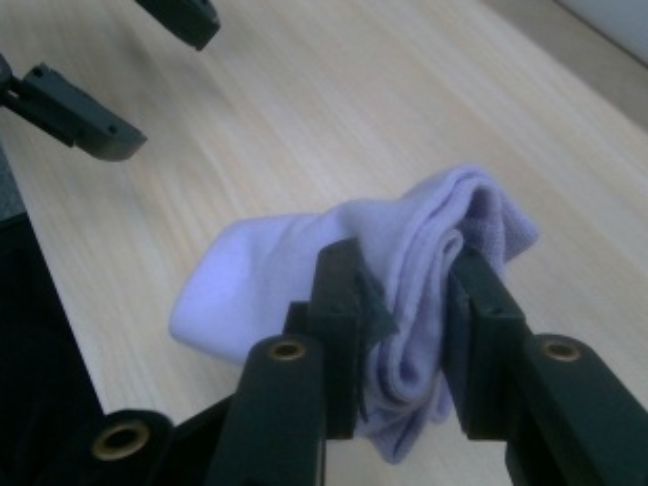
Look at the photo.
Find the lavender sock and give the pixel. Answer: [413, 247]
Can you tell me which is farther away, the point at [638, 388] or the point at [3, 240]? Answer: the point at [3, 240]
How far is the point at [175, 371] from me, looking through this camera, in mm? Answer: 165 mm
